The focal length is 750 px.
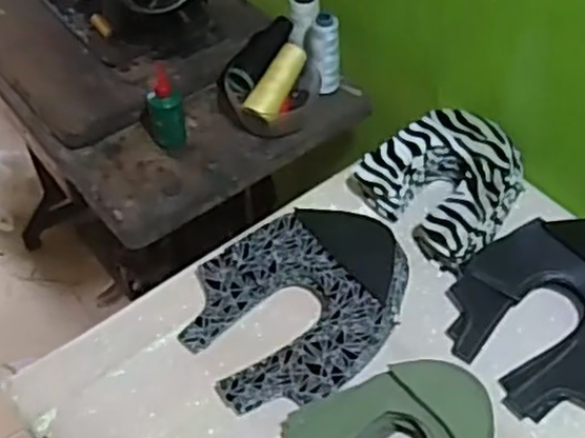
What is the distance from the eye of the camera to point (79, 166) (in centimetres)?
93.4

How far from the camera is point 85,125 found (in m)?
0.962

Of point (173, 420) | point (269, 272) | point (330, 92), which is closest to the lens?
point (173, 420)

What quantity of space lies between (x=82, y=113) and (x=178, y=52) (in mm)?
173

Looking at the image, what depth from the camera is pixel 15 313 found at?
170.4 cm

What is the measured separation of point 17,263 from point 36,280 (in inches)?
2.68

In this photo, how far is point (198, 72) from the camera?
1013 millimetres

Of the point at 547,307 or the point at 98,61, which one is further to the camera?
the point at 98,61

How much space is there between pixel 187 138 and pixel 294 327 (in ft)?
1.041

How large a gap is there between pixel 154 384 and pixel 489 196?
40.8 centimetres

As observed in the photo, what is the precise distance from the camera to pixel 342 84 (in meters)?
1.032

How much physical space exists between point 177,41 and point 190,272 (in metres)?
0.396

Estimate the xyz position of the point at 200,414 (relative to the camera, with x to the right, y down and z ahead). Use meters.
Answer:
(-0.088, 0.187, 0.726)

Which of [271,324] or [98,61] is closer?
[271,324]

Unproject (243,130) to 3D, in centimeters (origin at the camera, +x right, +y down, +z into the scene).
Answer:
(-6.4, -11.6, 97.2)

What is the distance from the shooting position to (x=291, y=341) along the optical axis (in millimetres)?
757

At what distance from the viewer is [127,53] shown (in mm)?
1041

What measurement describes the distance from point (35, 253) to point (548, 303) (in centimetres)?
130.6

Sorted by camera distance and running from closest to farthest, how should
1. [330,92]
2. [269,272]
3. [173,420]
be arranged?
[173,420] → [269,272] → [330,92]

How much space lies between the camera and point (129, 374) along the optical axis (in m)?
0.749

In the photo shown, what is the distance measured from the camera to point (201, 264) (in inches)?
31.73

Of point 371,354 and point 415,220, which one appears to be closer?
point 371,354

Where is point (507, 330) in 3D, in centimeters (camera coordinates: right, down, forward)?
(22.2, 11.4, 77.0)
